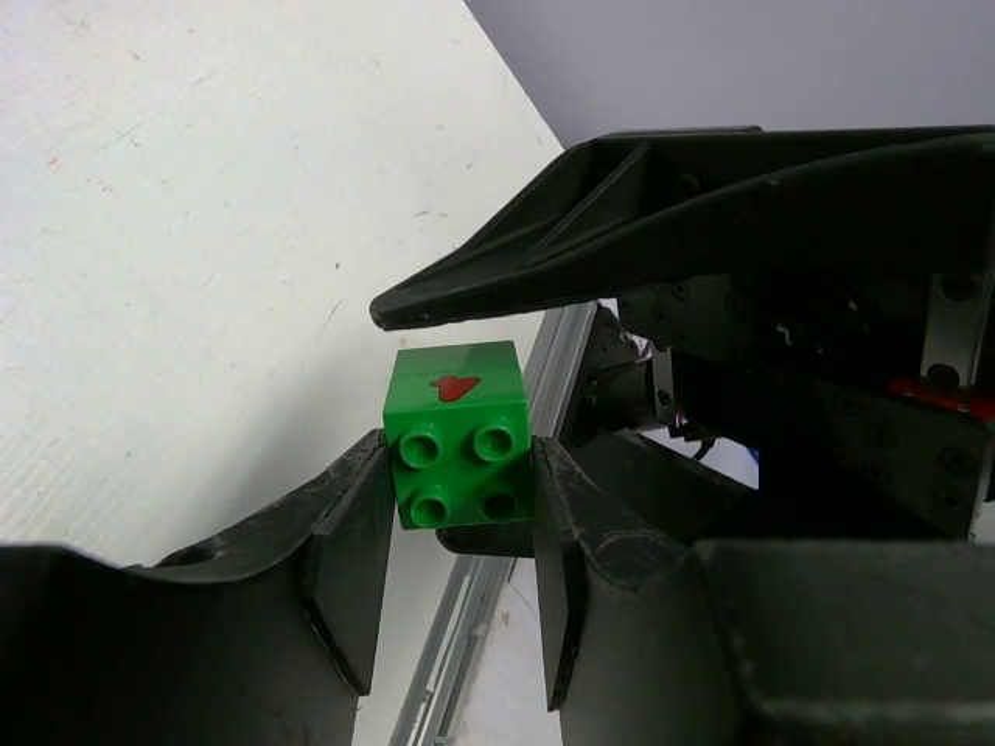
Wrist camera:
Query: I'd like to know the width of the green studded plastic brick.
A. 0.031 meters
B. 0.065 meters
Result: A. 0.031 meters
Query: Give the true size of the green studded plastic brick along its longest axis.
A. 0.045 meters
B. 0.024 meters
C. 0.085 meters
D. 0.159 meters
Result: A. 0.045 meters
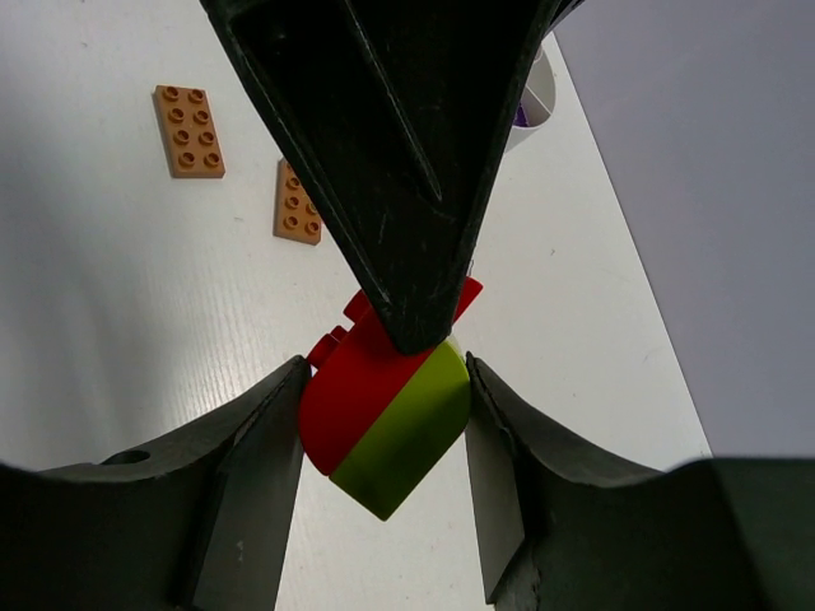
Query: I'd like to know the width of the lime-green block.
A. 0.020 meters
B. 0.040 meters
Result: A. 0.020 meters
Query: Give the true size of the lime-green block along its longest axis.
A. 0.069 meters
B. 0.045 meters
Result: B. 0.045 meters
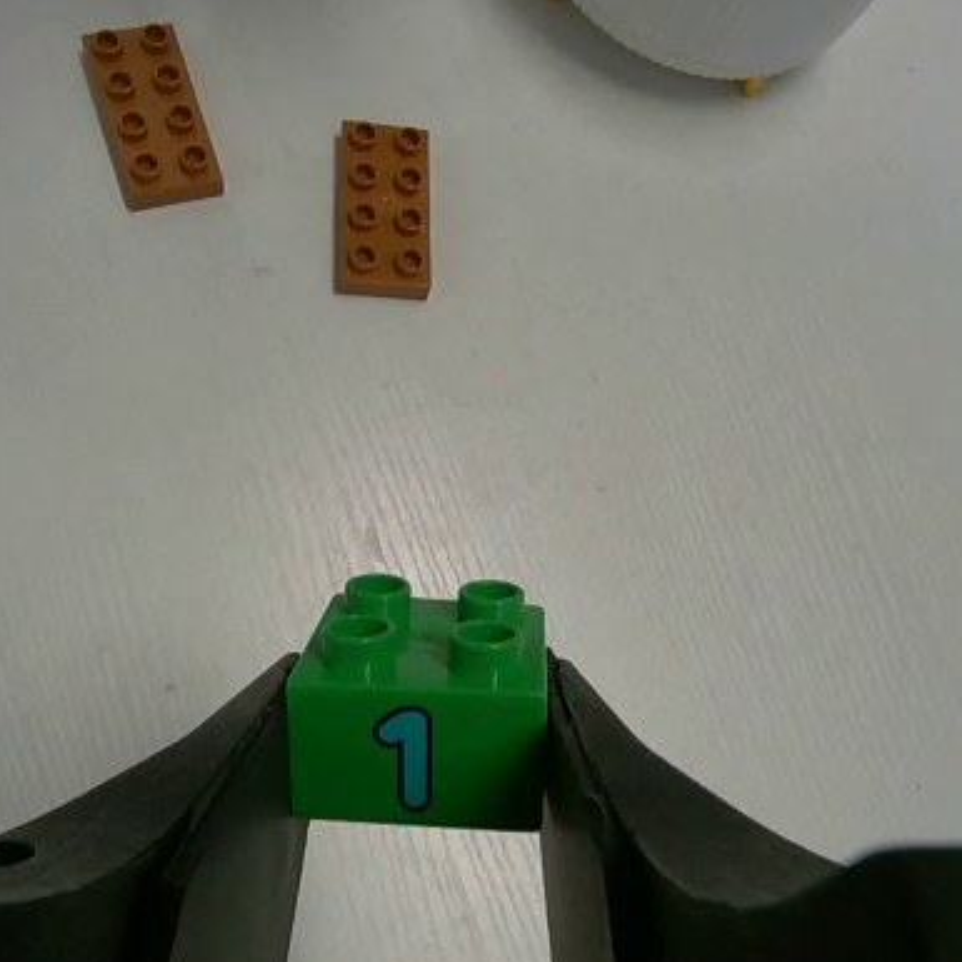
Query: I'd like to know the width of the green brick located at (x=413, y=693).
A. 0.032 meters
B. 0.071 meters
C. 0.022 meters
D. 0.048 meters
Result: A. 0.032 meters
